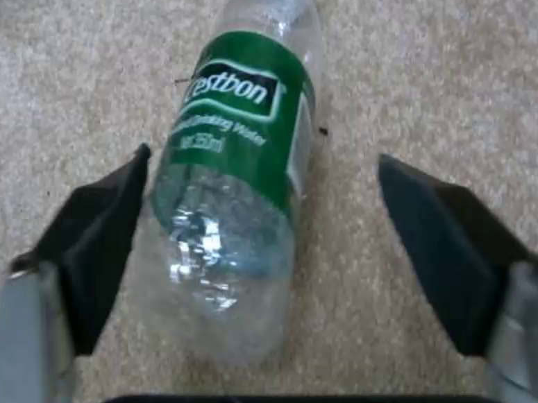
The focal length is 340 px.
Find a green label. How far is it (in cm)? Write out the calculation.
Position in the image: (242, 125)
Endpoints: (230, 175), (283, 47)
Size in the image = √((283 − 230)² + (175 − 47)²) = 139 px
Actual size ≈ 5.4 cm
Depth = focal length × actual size / size in the image = 340 × 5.4 / 139 = 13.2 cm
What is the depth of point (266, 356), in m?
0.139
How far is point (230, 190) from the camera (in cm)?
11.6
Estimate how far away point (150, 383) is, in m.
0.145
